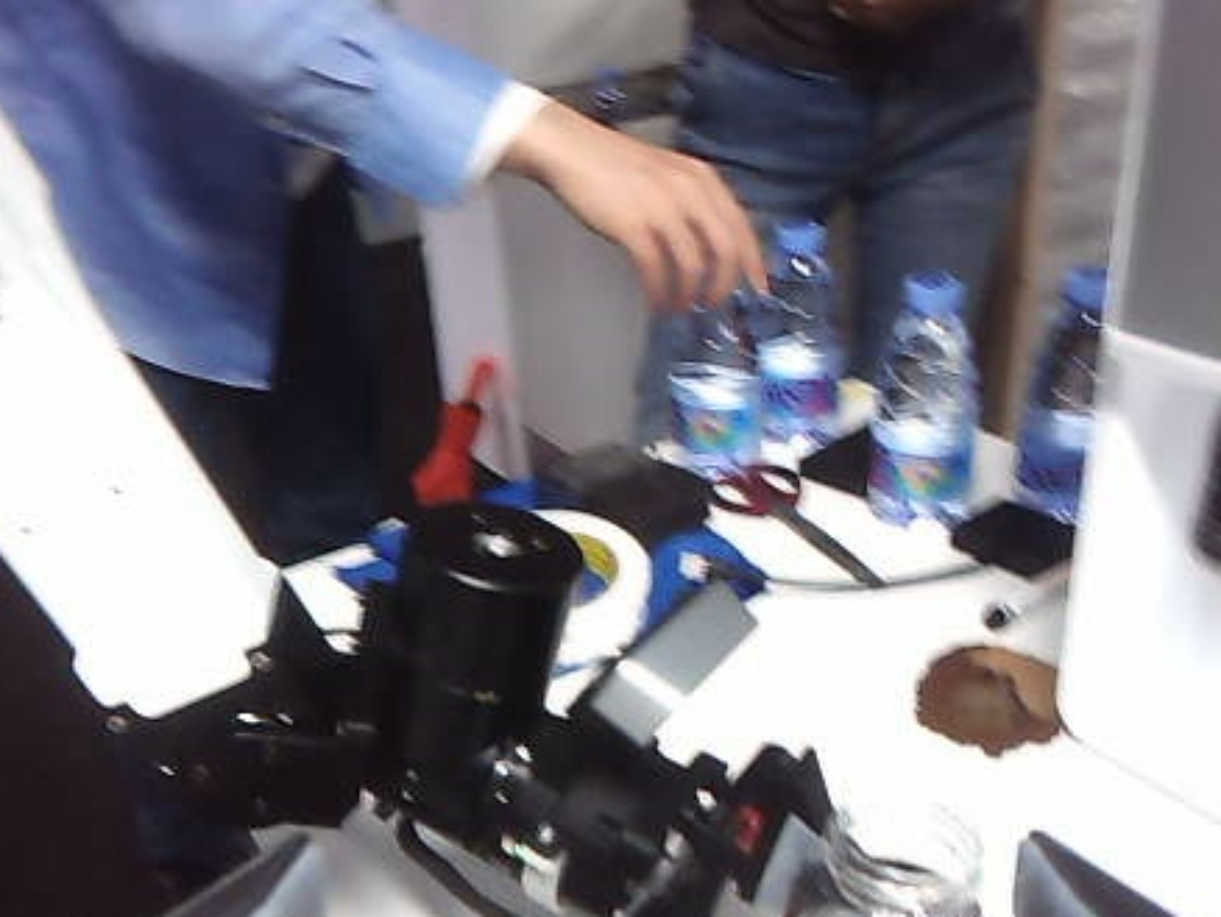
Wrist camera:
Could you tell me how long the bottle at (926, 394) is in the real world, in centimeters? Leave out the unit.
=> 15.7
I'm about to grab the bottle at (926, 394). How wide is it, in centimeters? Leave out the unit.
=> 6.1
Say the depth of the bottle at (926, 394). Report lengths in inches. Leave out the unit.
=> 31.4
